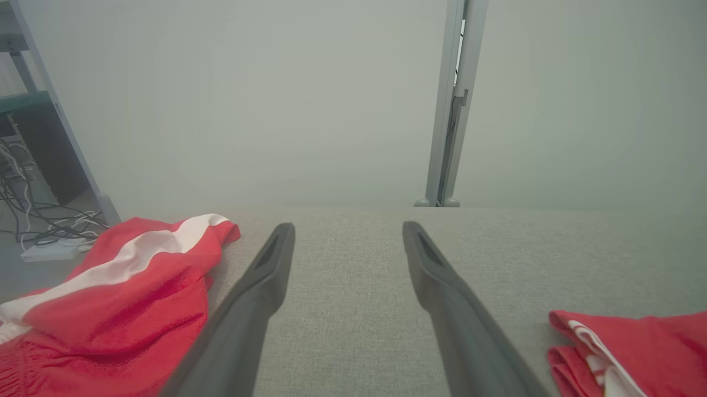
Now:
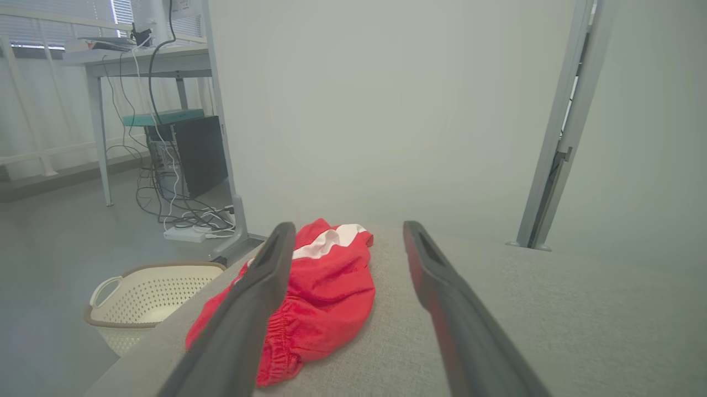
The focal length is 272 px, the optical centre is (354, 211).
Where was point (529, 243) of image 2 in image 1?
[438, 197]
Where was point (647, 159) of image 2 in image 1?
[539, 96]
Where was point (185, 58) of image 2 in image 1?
out of view
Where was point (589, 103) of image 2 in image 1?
[479, 38]
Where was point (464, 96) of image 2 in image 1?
[347, 37]
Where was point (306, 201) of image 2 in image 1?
[190, 188]
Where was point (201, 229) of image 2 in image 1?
[72, 241]
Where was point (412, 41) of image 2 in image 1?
out of view
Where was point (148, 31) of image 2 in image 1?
out of view
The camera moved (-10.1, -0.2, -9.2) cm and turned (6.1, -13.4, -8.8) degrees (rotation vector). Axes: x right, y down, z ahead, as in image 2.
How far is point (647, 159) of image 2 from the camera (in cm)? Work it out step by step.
Match in image 1: (539, 96)
Lens distortion: too large to triangulate
Depth ≈ 56.7 cm
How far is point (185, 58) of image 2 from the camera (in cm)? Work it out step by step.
Match in image 1: out of view, so can't triangulate
Depth ≈ 95.7 cm
